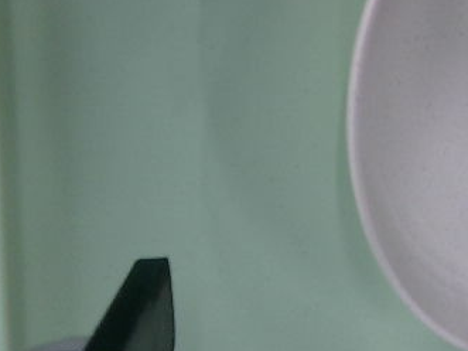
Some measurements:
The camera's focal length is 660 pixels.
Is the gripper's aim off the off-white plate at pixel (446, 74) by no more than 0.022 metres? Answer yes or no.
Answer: no
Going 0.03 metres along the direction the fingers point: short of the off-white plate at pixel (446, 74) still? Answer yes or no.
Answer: yes
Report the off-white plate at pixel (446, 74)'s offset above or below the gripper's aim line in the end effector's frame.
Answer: up 0.039 metres
